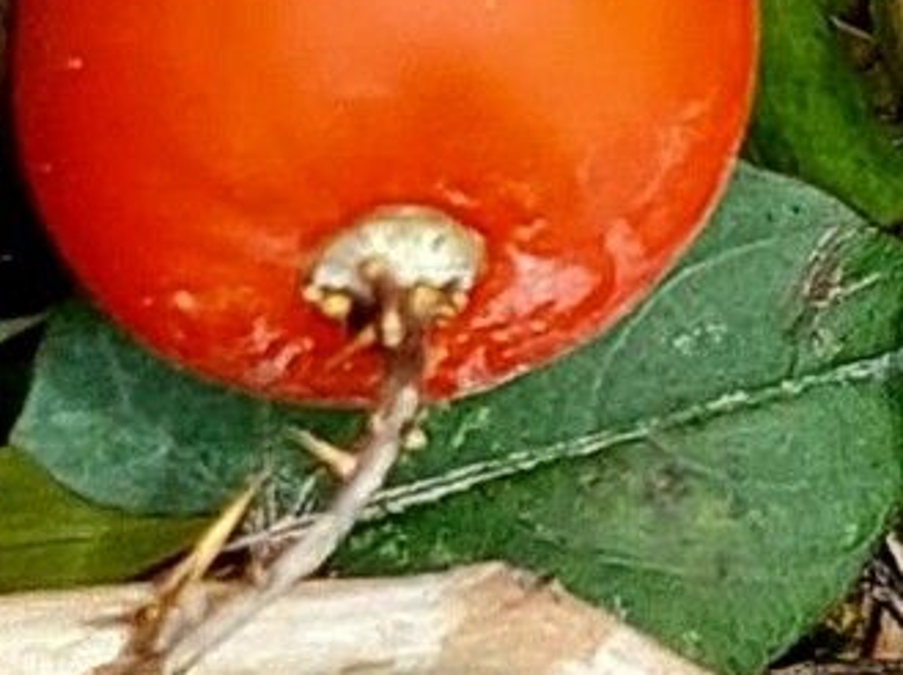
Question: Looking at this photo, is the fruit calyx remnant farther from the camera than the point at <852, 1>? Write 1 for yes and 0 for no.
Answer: 0

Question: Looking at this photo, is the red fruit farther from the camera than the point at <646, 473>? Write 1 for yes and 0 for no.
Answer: 0

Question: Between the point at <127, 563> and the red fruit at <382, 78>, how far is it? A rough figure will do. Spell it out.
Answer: Four centimetres

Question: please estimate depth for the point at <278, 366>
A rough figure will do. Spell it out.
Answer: Twenty centimetres

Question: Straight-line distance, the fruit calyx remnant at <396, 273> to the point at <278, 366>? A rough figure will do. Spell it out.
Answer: One centimetre

